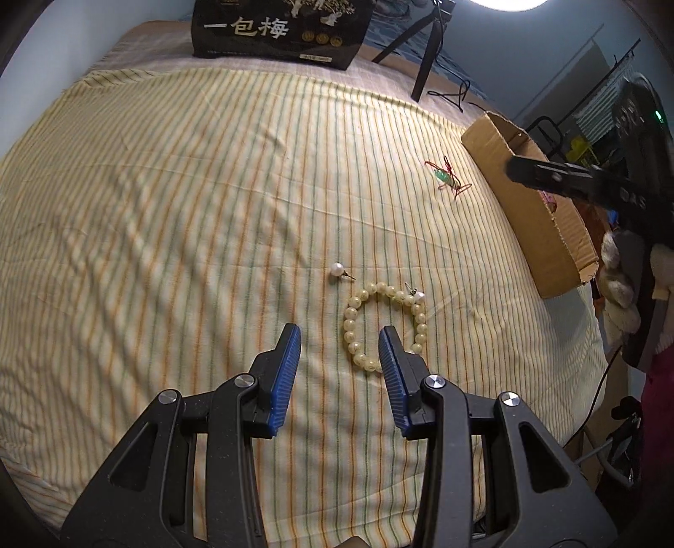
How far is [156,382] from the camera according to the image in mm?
106

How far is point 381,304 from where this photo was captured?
0.571 feet

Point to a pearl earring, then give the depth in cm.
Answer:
[338, 270], 16.5 cm

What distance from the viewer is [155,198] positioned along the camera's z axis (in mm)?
143

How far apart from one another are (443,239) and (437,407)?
177mm

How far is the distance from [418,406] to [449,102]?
1.710 ft

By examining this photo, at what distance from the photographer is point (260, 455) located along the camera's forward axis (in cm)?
11.2

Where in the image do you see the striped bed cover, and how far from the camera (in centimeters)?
(168, 211), 14.4 centimeters

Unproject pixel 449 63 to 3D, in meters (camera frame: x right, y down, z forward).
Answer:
(0.457, -0.826, 0.743)

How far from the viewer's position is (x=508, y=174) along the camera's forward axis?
0.14 m

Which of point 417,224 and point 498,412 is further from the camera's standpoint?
point 417,224

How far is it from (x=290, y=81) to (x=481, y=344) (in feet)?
1.10

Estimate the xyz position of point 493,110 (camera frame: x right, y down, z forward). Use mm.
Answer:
(442, -441, 538)

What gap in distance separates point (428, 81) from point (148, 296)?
0.59m

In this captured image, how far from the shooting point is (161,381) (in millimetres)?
108

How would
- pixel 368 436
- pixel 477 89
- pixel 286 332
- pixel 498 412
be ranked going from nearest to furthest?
1. pixel 498 412
2. pixel 286 332
3. pixel 368 436
4. pixel 477 89

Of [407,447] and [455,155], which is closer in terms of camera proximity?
[407,447]

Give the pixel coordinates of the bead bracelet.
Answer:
(421, 329)

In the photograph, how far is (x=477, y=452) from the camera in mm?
145

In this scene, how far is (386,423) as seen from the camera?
0.465 feet
